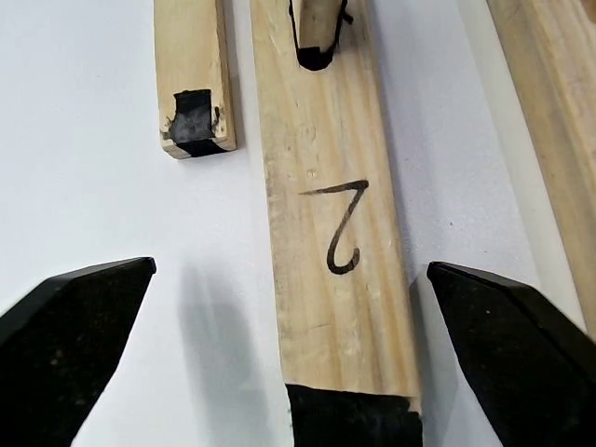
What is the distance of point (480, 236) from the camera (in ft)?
0.349

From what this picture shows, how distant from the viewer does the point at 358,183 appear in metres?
0.092

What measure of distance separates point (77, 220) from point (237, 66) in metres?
0.101

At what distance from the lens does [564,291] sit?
101 mm

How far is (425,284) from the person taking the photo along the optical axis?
107 millimetres

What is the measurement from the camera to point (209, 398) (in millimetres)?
114

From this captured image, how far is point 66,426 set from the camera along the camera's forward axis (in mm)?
62

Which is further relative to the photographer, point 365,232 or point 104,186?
point 104,186

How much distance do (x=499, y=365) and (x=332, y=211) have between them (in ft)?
0.194

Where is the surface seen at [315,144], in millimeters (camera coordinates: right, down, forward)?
(6, -34, 96)

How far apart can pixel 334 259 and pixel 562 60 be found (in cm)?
9.9

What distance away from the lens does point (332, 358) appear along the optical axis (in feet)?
0.283

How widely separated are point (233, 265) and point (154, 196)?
0.048 meters

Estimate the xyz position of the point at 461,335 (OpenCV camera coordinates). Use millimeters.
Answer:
(46, 26, 80)

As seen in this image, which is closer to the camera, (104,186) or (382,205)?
(382,205)

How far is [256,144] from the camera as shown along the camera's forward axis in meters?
0.119

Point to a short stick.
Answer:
(196, 84)
